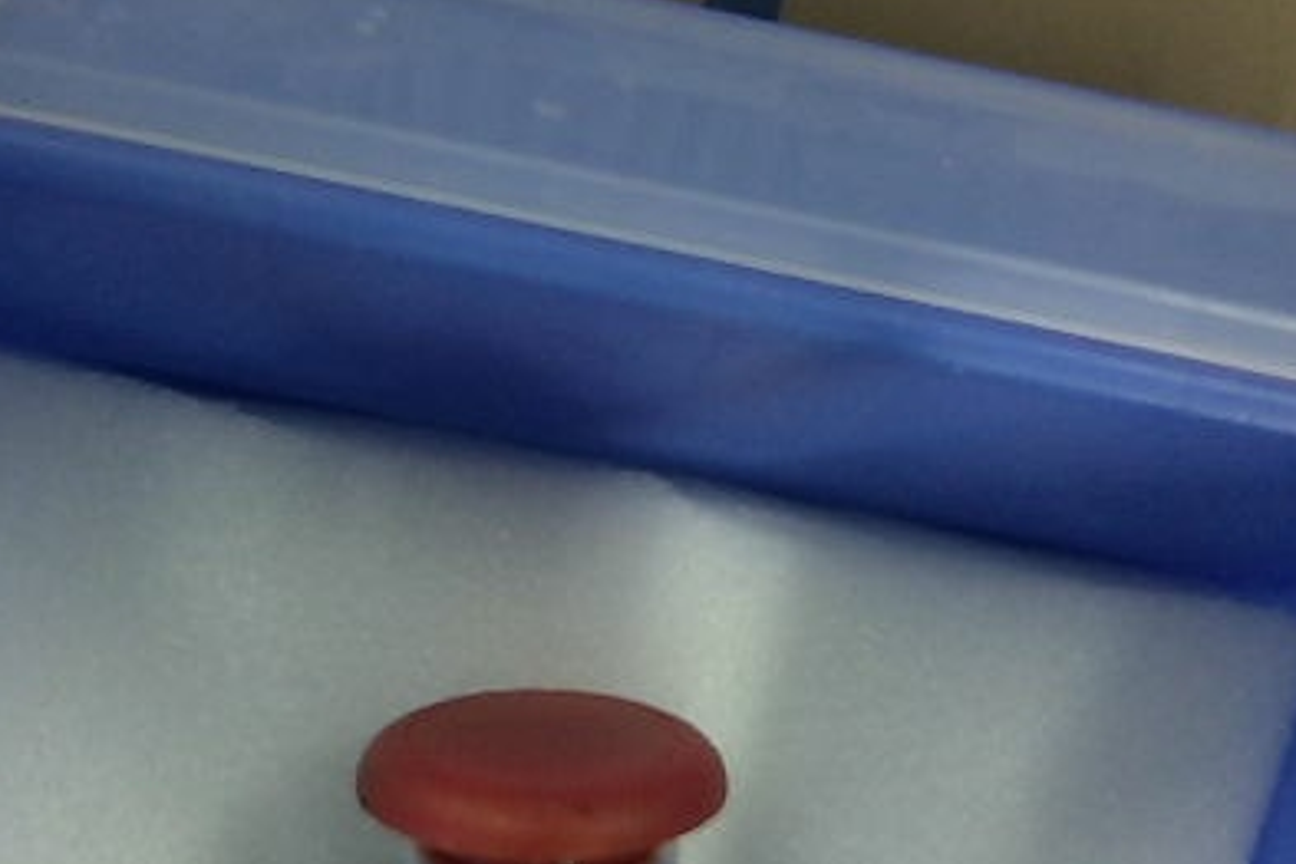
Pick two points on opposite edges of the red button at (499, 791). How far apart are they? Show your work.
True size ≈ 3.7 cm
Edge pixels: (361, 791), (723, 791)
Apparent size = 723 - 361 = 362 px
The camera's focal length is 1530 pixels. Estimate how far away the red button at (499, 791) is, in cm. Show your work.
Depth = focal length × true size / apparent size = 1530 × 3.7 / 362 = 15.6 cm
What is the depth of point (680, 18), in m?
0.156
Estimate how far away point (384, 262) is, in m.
0.144
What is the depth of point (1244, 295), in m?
0.146
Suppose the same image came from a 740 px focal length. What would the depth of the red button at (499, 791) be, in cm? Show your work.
Depth = focal length × true size / apparent size = 740 × 3.7 / 362 = 7.6 cm
